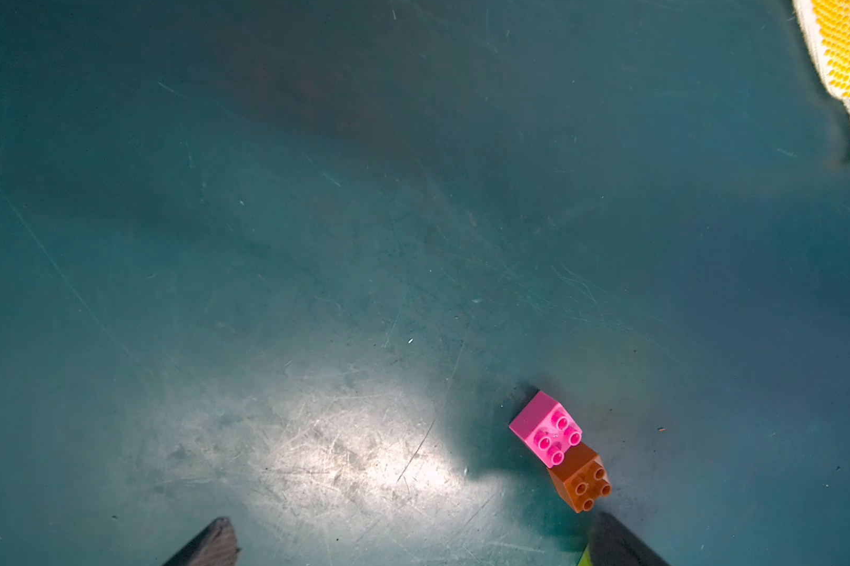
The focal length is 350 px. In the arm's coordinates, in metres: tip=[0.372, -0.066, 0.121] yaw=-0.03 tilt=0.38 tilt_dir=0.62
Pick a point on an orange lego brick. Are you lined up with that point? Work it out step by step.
Orange lego brick: at (578, 475)
Going straight down, the gripper lands at: (356, 357)
Error right in the picture ~ 0.140 m
Error up in the picture ~ -0.088 m
Picture right, in the arm's axes = (cos(yaw), sin(yaw)) = (cos(-0.03), sin(-0.03)) = (1.000, -0.030)
Picture up, in the arm's axes = (-sin(yaw), cos(yaw)) = (0.030, 1.000)
Move = error right * picture right + error up * picture up = 0.140 * (1.000, -0.030) + (-0.088) * (0.030, 1.000) = (0.137, -0.092) m
New position = tip + move = (0.372, -0.066) + (0.137, -0.092) = (0.509, -0.158) m
Length of the move = sqrt(0.137**2 + (-0.092)**2) = 0.165 m
Lined up (within 0.02 m)? 0.165 >= 0.02, so no
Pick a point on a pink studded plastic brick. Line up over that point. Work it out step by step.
Pink studded plastic brick: at (543, 424)
Going straight down, the gripper lands at: (356, 357)
Error right in the picture ~ 0.109 m
Error up in the picture ~ -0.048 m
Picture right, in the arm's axes = (cos(yaw), sin(yaw)) = (cos(-0.03), sin(-0.03)) = (1.000, -0.030)
Picture up, in the arm's axes = (-sin(yaw), cos(yaw)) = (0.030, 1.000)
Move = error right * picture right + error up * picture up = 0.109 * (1.000, -0.030) + (-0.048) * (0.030, 1.000) = (0.108, -0.051) m
New position = tip + move = (0.372, -0.066) + (0.108, -0.051) = (0.480, -0.117) m
Length of the move = sqrt(0.108**2 + (-0.051)**2) = 0.119 m
Lined up already (within 0.02 m)? 0.119 >= 0.02, so no
